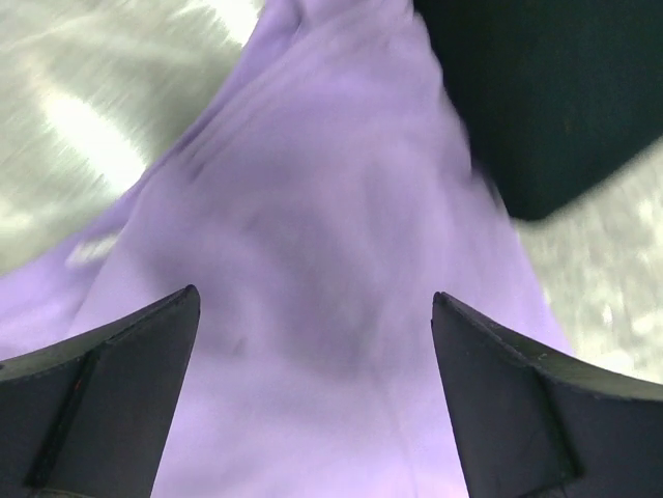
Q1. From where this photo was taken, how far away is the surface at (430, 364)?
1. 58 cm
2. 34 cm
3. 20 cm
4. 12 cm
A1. 3

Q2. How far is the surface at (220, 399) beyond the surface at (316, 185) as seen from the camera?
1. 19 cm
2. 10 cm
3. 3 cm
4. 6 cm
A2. 3

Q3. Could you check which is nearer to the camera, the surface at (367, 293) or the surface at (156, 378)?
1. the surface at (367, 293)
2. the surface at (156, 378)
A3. 2

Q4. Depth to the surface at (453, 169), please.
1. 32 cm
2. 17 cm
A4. 2

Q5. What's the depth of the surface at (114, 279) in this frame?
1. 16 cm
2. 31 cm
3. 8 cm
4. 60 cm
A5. 1

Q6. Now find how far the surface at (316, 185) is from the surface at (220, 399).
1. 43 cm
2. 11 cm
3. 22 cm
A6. 2

